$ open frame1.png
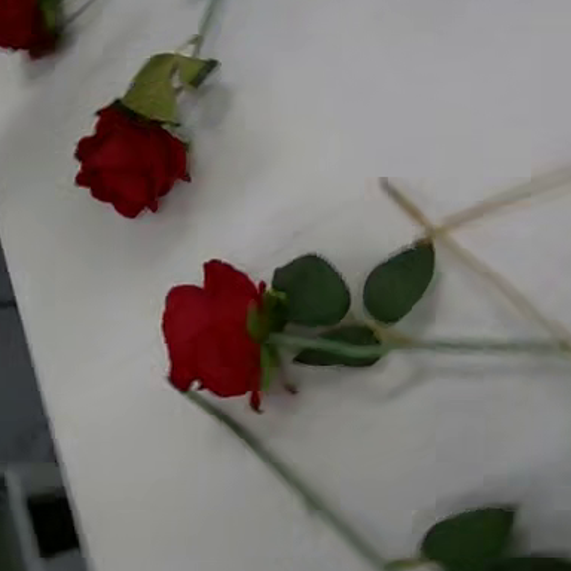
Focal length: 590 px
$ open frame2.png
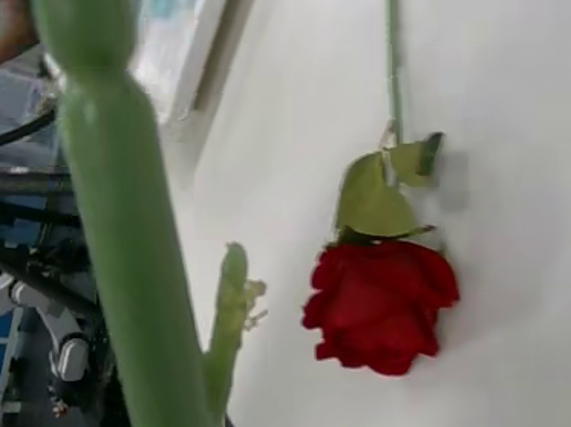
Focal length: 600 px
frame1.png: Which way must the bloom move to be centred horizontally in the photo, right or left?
right
